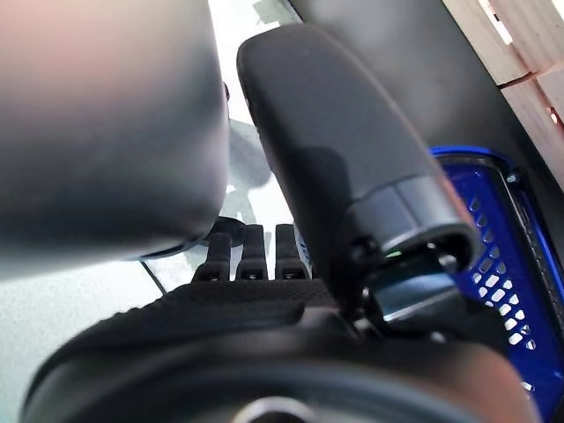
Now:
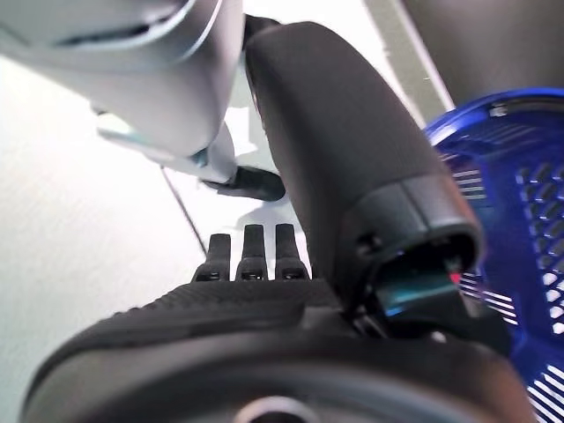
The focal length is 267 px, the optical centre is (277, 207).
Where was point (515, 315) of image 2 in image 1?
hidden
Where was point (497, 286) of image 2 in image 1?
hidden
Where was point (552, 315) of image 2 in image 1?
hidden
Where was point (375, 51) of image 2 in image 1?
hidden
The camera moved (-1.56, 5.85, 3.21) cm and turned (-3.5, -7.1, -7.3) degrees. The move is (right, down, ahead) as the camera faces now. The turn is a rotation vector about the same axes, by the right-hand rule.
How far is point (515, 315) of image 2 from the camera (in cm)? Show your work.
In image 1: hidden, so can't triangulate
Estimated depth ≈ 44.8 cm
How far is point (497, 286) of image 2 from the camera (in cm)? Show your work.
In image 1: hidden, so can't triangulate
Estimated depth ≈ 46.4 cm
